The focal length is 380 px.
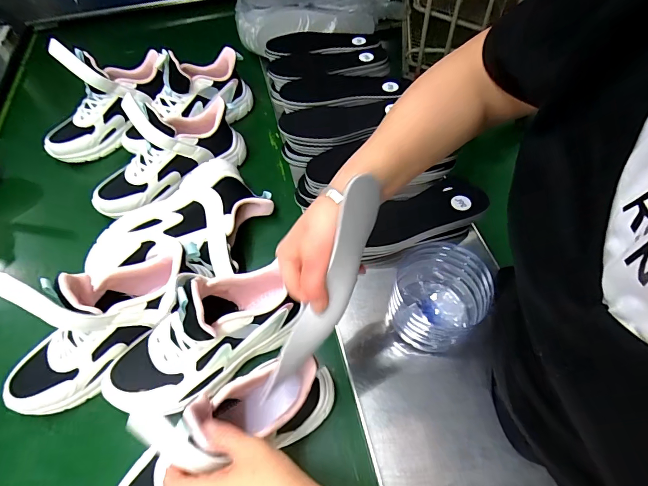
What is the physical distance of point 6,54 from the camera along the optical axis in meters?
0.941

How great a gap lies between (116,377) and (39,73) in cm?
104.1

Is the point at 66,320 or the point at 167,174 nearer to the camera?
the point at 66,320

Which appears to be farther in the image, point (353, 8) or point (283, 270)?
point (353, 8)

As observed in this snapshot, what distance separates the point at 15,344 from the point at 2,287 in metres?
0.193

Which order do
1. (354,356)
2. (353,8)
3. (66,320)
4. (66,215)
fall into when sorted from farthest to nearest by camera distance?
(353,8), (66,215), (354,356), (66,320)

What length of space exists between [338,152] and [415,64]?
134.8 centimetres

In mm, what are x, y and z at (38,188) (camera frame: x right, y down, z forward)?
(-507, -97, 668)

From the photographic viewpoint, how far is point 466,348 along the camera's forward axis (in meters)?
0.458

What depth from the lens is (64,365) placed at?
0.424 m

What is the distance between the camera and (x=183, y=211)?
0.526m

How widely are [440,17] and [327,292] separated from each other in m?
1.590

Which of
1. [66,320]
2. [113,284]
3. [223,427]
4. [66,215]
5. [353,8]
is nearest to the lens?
[223,427]

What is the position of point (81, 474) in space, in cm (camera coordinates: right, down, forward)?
(-26.9, 25.5, 42.2)

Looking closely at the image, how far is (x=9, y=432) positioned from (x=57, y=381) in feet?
0.308

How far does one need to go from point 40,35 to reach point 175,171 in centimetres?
81.0

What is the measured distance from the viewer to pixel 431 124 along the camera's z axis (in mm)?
318

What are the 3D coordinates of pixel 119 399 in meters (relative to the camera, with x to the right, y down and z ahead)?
(-0.231, 0.176, 0.428)

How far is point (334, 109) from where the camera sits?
0.637m

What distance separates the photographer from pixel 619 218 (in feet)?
0.630

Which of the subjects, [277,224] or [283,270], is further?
[277,224]

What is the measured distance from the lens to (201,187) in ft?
1.798

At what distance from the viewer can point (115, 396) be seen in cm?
42.8
